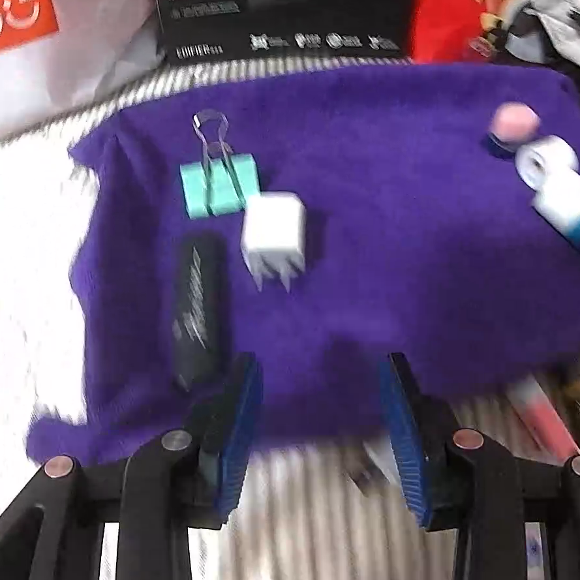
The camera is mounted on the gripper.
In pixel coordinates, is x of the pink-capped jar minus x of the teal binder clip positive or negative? positive
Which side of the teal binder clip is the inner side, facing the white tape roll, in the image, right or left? right
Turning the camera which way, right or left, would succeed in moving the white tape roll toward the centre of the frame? right
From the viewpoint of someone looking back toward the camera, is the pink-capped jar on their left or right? left
